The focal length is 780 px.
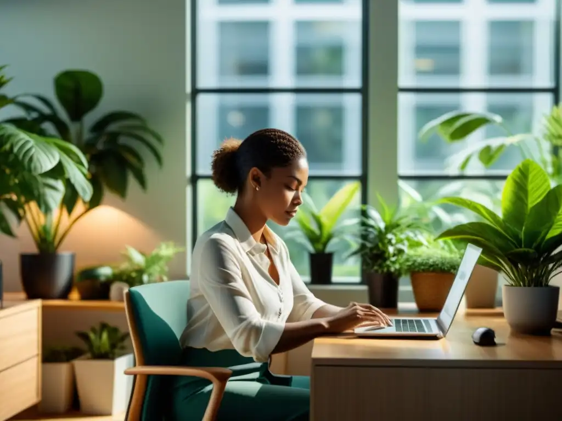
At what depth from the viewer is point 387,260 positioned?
154 inches

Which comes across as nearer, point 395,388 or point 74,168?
point 395,388

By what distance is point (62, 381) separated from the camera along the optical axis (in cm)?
446

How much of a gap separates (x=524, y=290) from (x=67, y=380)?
9.64 feet

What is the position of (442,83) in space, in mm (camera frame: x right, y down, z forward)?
(1070, -841, 5184)

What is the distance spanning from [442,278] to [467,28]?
91.0 inches

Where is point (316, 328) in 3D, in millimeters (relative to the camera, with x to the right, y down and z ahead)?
(96, 320, 2119)

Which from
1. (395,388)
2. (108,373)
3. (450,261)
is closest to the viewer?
(395,388)

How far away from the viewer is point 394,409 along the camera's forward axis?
1.90 meters

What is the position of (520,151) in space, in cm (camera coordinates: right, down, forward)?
(157, -39, 512)

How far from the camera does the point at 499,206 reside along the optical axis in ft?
16.4

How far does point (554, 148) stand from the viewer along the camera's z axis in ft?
16.4

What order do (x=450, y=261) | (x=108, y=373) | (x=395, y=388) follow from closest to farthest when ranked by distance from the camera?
(x=395, y=388) < (x=450, y=261) < (x=108, y=373)

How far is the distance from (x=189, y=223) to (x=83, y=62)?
4.09 ft

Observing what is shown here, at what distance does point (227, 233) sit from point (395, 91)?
116 inches

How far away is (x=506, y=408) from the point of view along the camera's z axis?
189 cm

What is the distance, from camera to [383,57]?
500 cm

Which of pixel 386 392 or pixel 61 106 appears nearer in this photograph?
pixel 386 392

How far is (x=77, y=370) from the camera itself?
4473 mm

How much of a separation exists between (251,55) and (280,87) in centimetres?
29

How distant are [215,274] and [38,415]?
276cm

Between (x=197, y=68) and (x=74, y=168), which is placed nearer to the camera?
(x=74, y=168)

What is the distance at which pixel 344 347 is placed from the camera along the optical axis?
6.75 feet
